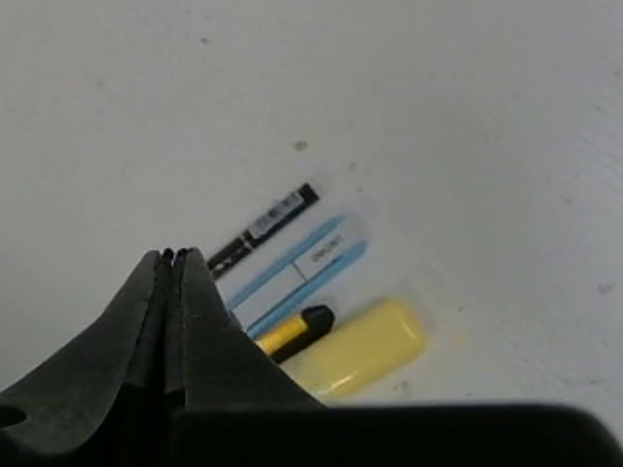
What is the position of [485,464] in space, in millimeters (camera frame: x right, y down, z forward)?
(7, 9, 34)

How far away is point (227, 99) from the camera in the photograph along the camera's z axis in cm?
34.9

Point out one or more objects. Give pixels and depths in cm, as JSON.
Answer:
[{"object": "pens", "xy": [304, 259], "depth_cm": 33.1}, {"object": "yellow pen", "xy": [361, 349], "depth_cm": 30.9}]

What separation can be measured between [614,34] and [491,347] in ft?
0.429

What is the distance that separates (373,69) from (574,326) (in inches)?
5.05

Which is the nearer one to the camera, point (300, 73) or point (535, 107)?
point (535, 107)

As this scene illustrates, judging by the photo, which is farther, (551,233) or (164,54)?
(164,54)

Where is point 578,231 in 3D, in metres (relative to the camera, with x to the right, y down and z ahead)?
(0.099, -0.001, 0.309)

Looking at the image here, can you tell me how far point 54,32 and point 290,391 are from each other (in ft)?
1.118

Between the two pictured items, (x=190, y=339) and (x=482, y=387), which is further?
(x=482, y=387)

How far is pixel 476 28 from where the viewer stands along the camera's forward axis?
328 millimetres

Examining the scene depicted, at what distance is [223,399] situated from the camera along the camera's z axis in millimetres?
80

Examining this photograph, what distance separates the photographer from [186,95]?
0.355 m

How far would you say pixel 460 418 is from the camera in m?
0.035

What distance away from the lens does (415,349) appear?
0.998 feet

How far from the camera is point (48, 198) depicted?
0.363 metres

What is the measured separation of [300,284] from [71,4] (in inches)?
7.31

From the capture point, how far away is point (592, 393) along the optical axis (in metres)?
0.300
